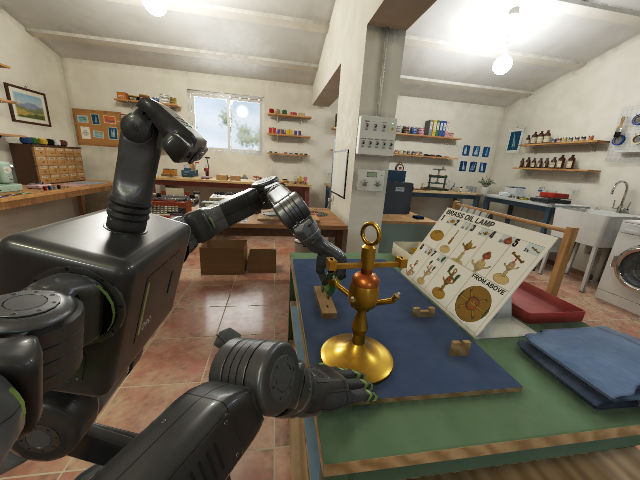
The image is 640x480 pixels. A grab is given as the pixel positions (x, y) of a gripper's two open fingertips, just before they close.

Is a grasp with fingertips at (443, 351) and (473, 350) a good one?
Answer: Yes

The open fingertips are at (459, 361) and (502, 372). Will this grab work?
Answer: No

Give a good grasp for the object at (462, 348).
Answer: [[447, 351], [471, 352]]

